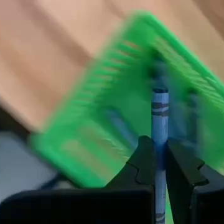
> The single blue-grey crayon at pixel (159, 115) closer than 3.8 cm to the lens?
no
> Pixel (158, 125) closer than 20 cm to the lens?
yes
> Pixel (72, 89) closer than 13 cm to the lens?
no
